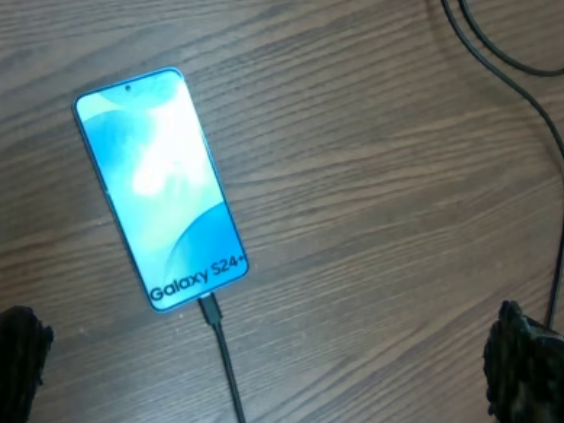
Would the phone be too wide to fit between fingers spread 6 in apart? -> No.
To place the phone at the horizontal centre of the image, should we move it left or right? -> right
